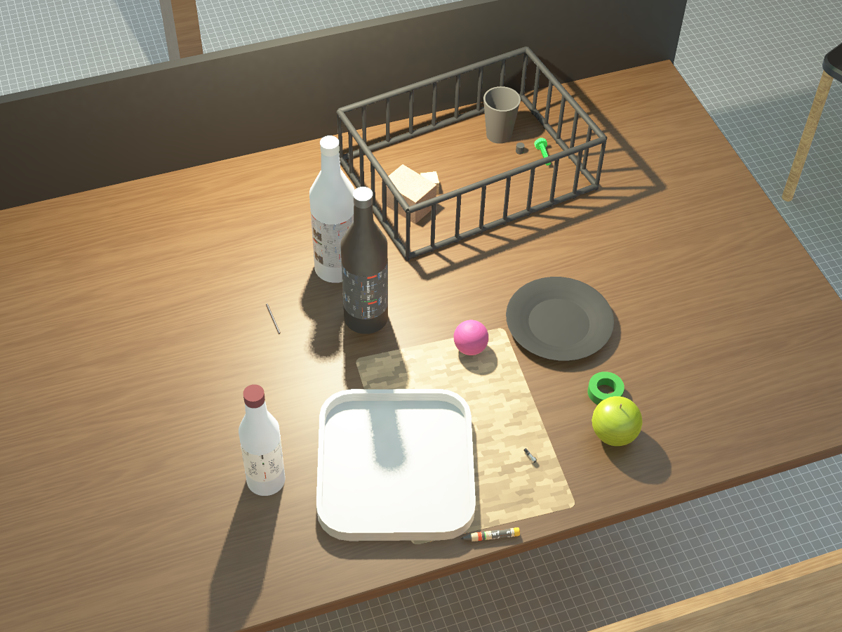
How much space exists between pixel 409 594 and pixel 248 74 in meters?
1.106

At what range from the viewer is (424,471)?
6.690ft

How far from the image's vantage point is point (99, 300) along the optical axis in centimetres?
225.1

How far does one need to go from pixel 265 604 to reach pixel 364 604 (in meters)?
0.803

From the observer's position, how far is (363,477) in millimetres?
2031

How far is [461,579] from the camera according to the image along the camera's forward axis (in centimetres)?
271.1

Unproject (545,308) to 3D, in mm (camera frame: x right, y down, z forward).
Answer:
(216, -13, 2251)

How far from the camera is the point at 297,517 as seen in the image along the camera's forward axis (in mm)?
1987

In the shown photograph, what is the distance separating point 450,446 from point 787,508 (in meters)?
1.093

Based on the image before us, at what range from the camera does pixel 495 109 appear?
2440 millimetres

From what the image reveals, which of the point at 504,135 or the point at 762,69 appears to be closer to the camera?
the point at 504,135

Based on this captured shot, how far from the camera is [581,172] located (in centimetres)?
246.5

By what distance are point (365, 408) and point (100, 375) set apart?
444 mm

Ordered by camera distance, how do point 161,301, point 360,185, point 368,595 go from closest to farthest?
1. point 368,595
2. point 161,301
3. point 360,185

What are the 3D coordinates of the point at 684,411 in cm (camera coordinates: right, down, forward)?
(43.1, 15.7, 212.3)

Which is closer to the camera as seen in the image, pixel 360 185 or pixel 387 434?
pixel 387 434

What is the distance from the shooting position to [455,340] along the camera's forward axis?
7.103 ft
